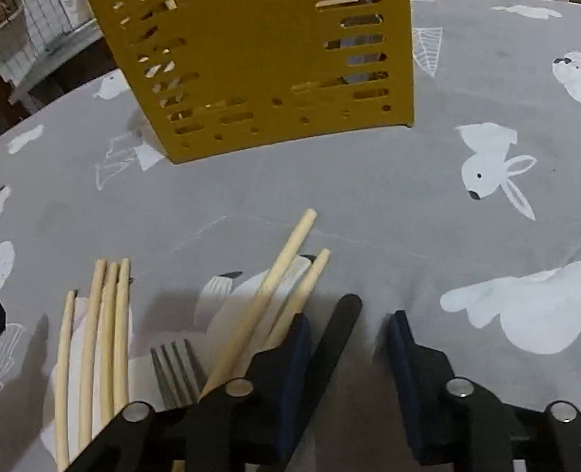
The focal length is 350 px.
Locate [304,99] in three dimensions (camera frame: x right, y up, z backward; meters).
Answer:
(0.006, 0.071, -0.174)

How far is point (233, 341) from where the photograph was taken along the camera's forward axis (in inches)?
5.11

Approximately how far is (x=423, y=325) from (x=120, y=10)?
19.5cm

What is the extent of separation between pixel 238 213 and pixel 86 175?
152 millimetres

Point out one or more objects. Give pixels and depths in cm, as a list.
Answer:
- dark handle [329, 347]: 12.0 cm

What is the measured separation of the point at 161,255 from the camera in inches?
6.66

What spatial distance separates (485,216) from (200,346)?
13.2 cm

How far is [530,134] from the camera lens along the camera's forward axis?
15.1 centimetres

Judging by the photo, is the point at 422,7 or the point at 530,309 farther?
the point at 422,7

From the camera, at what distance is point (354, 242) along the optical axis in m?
0.14

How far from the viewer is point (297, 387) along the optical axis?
95 mm

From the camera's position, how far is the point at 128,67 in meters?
0.16

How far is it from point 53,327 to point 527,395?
22.8 cm

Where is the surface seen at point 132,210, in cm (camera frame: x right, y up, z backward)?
(-9.6, 1.5, -19.6)

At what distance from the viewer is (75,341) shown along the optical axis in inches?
6.03

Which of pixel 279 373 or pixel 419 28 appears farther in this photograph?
pixel 419 28

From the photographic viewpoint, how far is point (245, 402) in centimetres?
7.7
